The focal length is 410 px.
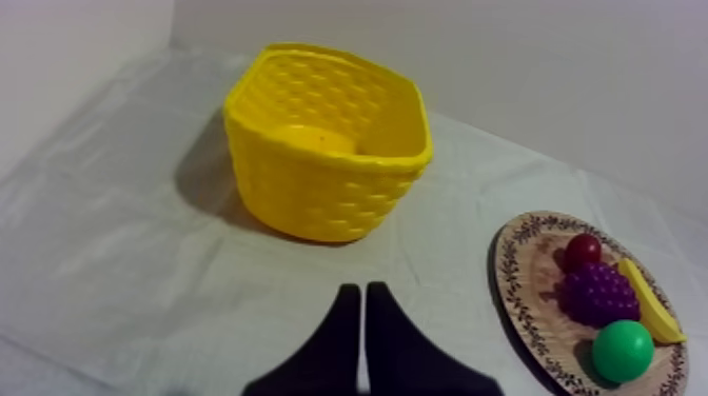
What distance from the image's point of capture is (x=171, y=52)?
680mm

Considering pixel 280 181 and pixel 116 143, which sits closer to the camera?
pixel 280 181

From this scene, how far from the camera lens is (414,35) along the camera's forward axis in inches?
25.53

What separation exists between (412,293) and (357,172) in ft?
0.439

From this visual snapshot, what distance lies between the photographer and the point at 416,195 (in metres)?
0.503

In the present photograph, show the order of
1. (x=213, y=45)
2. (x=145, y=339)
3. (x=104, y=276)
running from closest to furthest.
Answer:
(x=145, y=339)
(x=104, y=276)
(x=213, y=45)

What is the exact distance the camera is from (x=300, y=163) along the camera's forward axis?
12.27 inches

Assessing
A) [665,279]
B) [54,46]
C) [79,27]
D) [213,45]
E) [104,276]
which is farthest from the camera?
[213,45]

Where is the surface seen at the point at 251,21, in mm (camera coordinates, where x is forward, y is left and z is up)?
(668, 184, 326)

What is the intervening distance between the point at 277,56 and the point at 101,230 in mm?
276

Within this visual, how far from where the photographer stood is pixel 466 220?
0.487m

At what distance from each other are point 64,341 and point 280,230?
0.219 m

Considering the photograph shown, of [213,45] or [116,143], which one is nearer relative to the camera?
[116,143]

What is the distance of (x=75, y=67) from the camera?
16.80 inches

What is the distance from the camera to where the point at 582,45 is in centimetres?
59.7

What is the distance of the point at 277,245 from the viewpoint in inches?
14.92

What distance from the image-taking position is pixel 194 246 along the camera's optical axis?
1.146 feet

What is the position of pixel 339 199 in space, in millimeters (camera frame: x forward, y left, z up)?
(338, 11, 2)

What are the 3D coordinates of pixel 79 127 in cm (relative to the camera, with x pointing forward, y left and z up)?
(43.2, 35.3, 9.6)

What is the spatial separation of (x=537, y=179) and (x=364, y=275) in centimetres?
40.3

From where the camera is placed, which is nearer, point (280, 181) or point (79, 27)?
point (280, 181)

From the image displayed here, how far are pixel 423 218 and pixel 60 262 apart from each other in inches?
15.16

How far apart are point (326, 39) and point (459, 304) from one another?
507 mm
